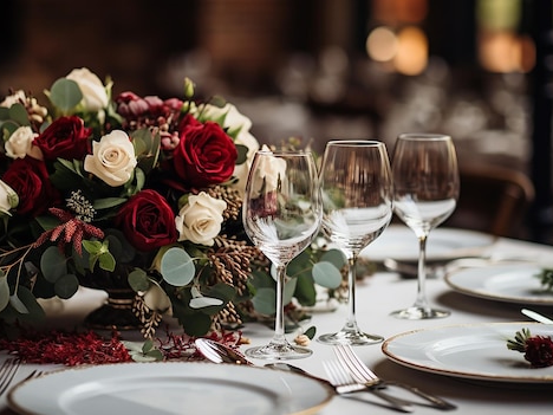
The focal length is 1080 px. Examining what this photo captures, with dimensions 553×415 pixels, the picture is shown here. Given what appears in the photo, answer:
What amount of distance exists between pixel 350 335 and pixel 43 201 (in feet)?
1.42

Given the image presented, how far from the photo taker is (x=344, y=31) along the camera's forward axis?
34.3 ft

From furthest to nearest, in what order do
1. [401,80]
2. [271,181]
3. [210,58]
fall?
[210,58]
[401,80]
[271,181]

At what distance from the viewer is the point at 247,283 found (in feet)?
4.63

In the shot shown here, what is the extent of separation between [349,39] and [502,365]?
31.2ft

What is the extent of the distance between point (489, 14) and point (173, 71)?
126 inches

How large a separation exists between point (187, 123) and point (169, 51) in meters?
8.94

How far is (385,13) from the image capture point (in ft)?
35.7

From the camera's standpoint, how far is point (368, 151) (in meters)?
1.34

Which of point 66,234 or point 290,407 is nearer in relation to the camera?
point 290,407

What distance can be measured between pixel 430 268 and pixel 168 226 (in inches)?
27.1

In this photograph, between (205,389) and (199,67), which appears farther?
(199,67)

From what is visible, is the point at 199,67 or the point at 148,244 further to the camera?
the point at 199,67

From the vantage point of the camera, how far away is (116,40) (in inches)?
396

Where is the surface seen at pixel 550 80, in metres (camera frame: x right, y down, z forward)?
(0.82, -0.38, 3.24)

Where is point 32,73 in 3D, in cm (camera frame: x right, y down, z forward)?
(-223, -122, 983)

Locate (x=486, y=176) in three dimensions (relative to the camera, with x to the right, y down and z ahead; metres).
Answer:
(0.52, -0.08, 2.69)

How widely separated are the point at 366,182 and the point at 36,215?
1.40 ft

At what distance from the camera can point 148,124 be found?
58.8 inches

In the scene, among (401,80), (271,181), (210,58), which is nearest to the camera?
(271,181)

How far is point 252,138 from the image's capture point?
1.58 metres

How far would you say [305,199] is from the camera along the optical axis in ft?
4.12

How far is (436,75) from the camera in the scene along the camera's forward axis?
8339 millimetres
